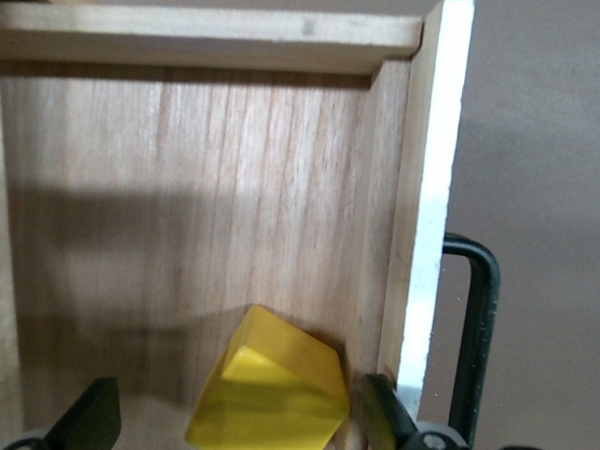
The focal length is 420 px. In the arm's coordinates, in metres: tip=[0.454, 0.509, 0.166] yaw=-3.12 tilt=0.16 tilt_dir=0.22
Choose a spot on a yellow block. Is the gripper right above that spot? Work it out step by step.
Yellow block: at (273, 404)
Where the gripper would land: (242, 382)
Offset right in the picture ≈ 0.014 m
Offset up in the picture ≈ -0.001 m
Picture right, in the arm's axes = (cos(yaw), sin(yaw)) = (cos(-3.12), sin(-3.12)) = (-1.000, -0.022)
Picture up, in the arm's axes = (-sin(yaw), cos(yaw)) = (0.022, -1.000)
Move = offset right × picture right + offset up × picture up = 0.014 × (-1.000, -0.022) + (-0.001) × (0.022, -1.000) = (-0.014, 0.001) m
Goal = tip + move = (0.454, 0.509) + (-0.014, 0.001) = (0.440, 0.510) m
Distance to move = √((-0.014)² + 0.001²) = 0.014 m
Lined up (within 0.02 m)? 0.014 < 0.02, so yes
